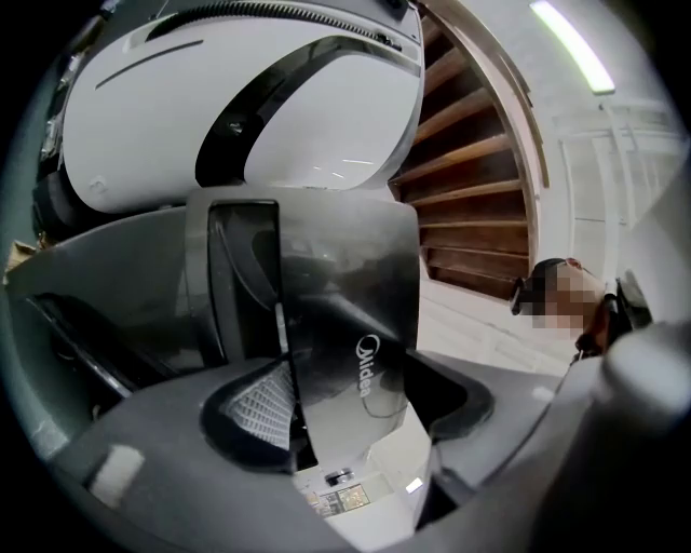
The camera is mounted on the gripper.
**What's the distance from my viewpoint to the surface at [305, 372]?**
83 millimeters

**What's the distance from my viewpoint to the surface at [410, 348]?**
102 millimeters

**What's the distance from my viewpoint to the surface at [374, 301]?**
94 millimeters

